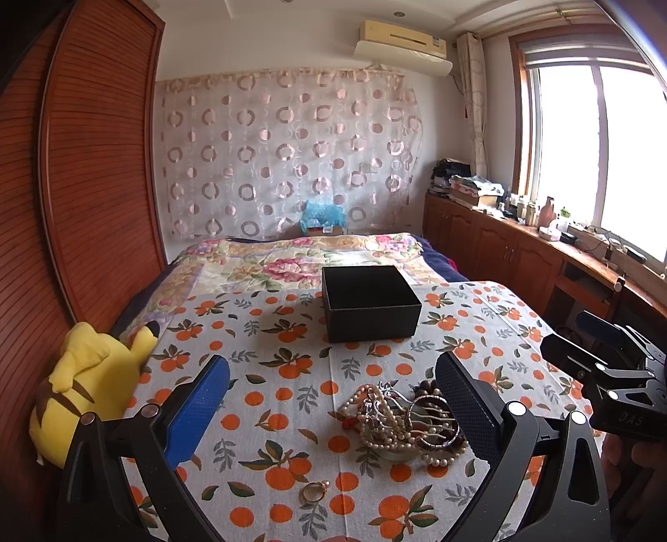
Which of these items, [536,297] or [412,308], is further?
[536,297]

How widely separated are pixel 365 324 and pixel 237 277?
0.946 m

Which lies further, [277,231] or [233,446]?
[277,231]

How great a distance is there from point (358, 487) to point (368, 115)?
2.302m

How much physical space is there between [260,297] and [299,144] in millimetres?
1833

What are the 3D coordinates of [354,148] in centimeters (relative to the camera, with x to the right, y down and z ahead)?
(18.3, -114.1, 194.6)

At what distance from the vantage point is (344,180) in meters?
2.081

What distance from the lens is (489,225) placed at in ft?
4.871

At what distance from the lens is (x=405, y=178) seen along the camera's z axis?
208.2cm

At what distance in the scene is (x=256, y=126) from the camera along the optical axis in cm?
171.6

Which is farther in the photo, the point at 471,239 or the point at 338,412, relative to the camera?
the point at 471,239

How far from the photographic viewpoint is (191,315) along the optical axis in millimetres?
387

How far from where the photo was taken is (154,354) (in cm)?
29.8

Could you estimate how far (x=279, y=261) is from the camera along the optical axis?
1.310 m

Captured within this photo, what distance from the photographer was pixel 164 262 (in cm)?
118.1

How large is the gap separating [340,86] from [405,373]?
221.0 centimetres

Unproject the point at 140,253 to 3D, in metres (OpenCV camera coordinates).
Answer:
(-0.888, -0.138, 0.935)

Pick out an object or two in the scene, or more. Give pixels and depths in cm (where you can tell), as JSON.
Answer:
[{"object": "orange-print cloth", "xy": [288, 363], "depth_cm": 31.2}, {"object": "floral quilt", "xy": [300, 259], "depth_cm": 133.9}, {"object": "open black box", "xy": [369, 302]}, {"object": "small gold ring", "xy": [314, 492]}, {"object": "yellow plush toy", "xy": [84, 384]}, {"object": "wooden wardrobe", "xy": [96, 179]}]
